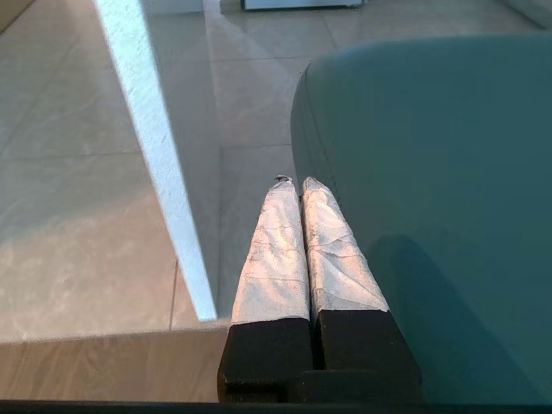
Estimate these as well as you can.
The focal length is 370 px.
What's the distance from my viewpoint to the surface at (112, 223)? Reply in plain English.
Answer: The surface at (112, 223) is at a depth of 38.4 inches.
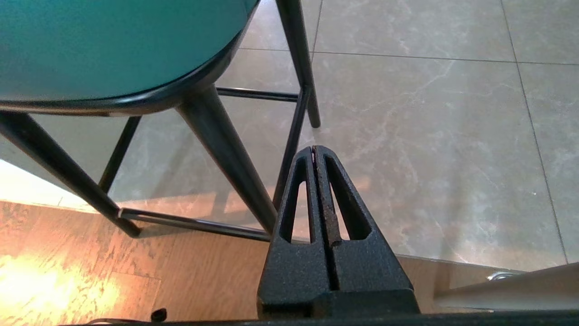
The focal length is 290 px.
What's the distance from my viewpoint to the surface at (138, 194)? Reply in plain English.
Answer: The surface at (138, 194) is at a depth of 29.4 inches.
